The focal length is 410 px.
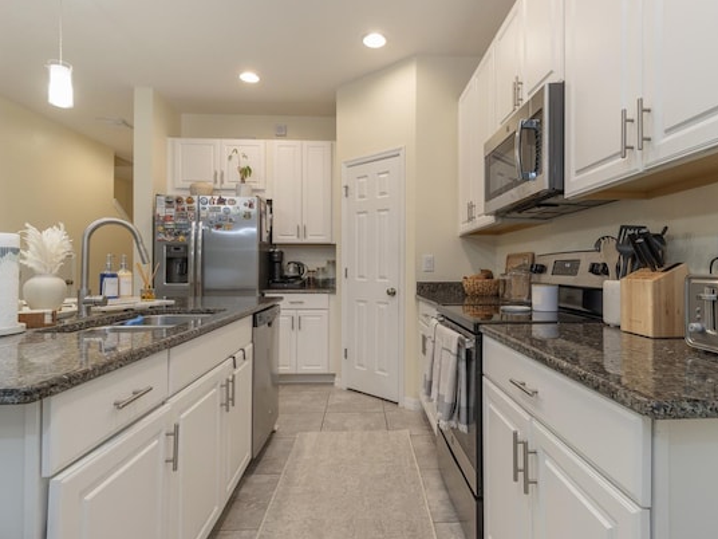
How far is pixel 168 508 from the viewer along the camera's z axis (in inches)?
48.1

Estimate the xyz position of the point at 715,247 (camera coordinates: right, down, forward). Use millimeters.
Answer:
(1060, -66, 1156)

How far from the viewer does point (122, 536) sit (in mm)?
994

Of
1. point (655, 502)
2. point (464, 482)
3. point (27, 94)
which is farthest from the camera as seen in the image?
point (27, 94)

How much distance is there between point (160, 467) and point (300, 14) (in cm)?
280

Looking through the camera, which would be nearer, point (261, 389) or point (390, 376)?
point (261, 389)

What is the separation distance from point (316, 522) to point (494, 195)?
5.75ft

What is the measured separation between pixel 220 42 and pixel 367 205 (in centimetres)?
167

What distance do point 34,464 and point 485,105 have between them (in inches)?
97.7

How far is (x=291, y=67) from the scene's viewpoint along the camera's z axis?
3551mm

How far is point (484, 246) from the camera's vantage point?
322cm

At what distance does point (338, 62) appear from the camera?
3.41m

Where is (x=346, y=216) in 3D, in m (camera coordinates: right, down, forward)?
(-0.10, -0.48, 3.73)

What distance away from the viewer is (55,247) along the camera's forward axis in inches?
56.8

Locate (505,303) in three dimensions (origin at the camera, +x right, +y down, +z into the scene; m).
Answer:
(0.85, 0.20, 2.32)

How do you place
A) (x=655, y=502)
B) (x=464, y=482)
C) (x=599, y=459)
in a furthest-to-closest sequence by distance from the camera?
(x=464, y=482) > (x=599, y=459) > (x=655, y=502)

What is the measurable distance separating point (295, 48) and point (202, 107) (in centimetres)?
170

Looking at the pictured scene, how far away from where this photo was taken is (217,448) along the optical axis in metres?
1.64

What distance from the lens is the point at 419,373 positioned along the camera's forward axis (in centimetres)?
314

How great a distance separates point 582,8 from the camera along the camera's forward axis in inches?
52.3

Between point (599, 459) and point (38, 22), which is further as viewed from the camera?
point (38, 22)

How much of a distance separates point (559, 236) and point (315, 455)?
1843mm

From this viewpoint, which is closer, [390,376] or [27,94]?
[390,376]
